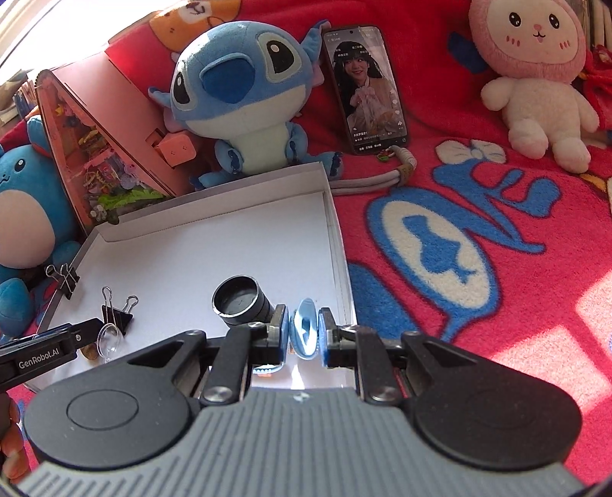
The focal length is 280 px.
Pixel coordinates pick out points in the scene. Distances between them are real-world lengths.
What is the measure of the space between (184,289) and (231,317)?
86 millimetres

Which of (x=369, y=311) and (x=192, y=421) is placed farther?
(x=369, y=311)

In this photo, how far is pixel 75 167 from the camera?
257mm

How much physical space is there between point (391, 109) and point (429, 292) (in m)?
0.23

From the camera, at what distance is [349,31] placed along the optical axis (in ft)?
0.88

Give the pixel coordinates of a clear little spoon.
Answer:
[109, 338]

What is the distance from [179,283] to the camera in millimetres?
235

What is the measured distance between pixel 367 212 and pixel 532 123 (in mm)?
237

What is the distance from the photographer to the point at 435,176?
0.852 ft

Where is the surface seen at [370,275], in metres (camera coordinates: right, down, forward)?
(0.048, 0.023, 0.198)

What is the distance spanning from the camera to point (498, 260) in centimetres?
17.5

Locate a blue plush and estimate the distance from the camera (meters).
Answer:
(244, 92), 0.216 meters

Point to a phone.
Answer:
[363, 88]

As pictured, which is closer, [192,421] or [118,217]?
[192,421]

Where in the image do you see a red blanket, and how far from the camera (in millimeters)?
[477, 229], 199 millimeters

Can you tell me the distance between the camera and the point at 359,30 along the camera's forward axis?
0.874 ft

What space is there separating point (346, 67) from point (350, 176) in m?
0.14

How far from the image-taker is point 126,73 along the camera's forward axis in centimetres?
26.7

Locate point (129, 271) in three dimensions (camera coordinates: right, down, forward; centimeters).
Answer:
(-18.4, 2.9, 26.3)

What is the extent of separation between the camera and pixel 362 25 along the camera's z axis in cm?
26.3

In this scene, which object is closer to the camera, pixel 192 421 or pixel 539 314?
pixel 192 421
